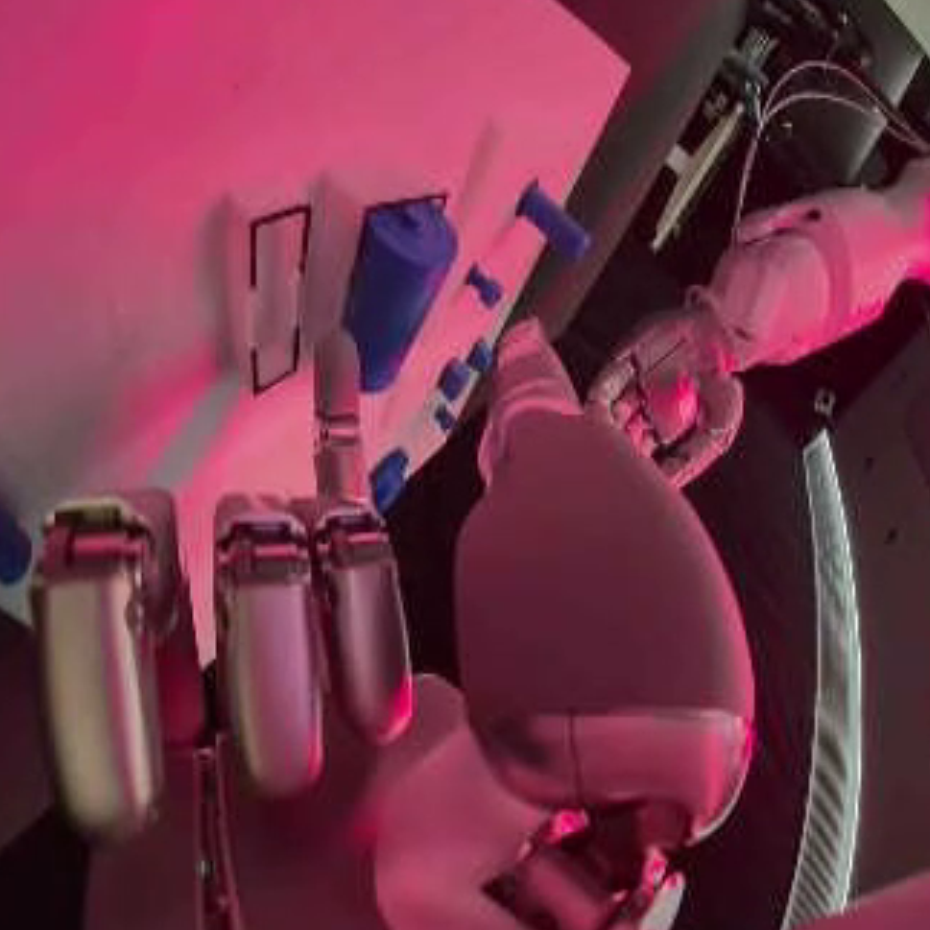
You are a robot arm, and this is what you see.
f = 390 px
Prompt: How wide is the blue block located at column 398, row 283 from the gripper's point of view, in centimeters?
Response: ~2.7 centimeters

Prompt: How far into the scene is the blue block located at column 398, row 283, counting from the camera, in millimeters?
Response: ~114 millimeters

